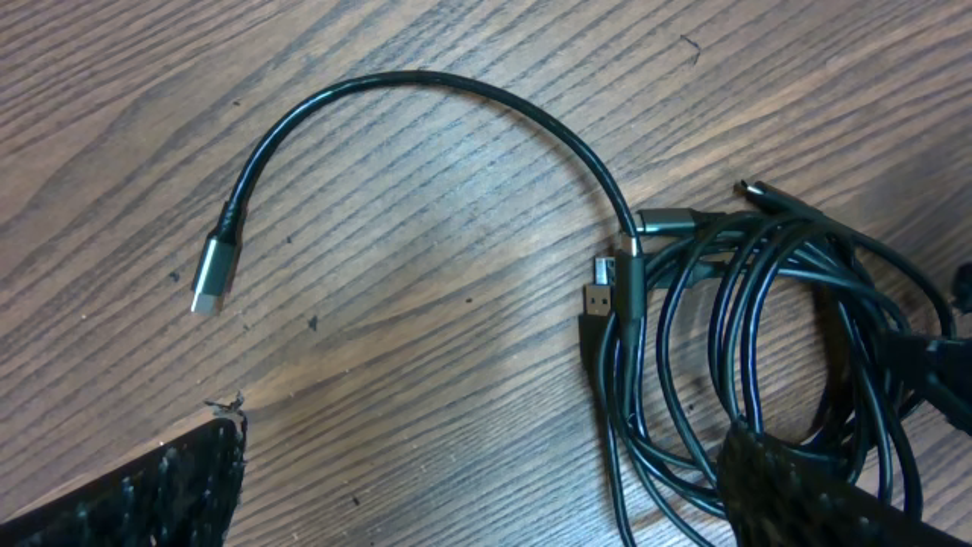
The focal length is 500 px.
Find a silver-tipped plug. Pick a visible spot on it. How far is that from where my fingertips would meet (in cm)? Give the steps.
Where the fingertips would meet: pixel (482, 449), depth ≈ 9.5 cm
Silver-tipped plug: pixel (217, 260), depth ≈ 19.1 cm
Ahead = object depth - fingertip depth = 19.1 - 9.5 = 9.6 cm
Right of the fingertips ≈ -10.4 cm
Down from the fingertips ≈ -3.9 cm
Straight-line distance = √(ahead² + right² + down²) = √(9.6² + (-10.4)² + (-3.9)²) = 14.7 cm
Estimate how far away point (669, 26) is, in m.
0.20
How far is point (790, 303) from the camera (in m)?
0.21
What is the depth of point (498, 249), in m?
0.20
